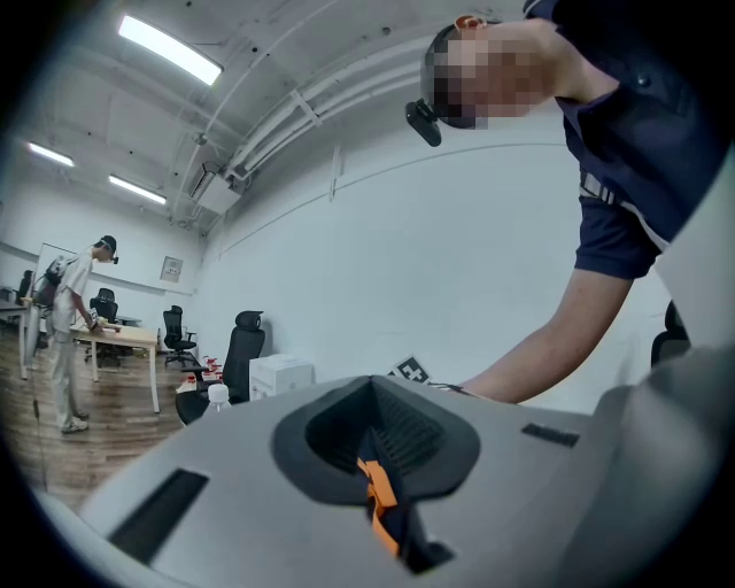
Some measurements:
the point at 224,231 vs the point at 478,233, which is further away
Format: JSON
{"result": "point at 224,231"}
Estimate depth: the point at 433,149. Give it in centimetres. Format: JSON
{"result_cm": 93}
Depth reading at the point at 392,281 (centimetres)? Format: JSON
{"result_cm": 90}
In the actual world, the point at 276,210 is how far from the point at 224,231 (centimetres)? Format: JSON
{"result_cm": 196}
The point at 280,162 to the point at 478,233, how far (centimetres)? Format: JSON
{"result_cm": 279}
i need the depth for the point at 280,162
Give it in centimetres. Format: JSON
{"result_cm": 204}
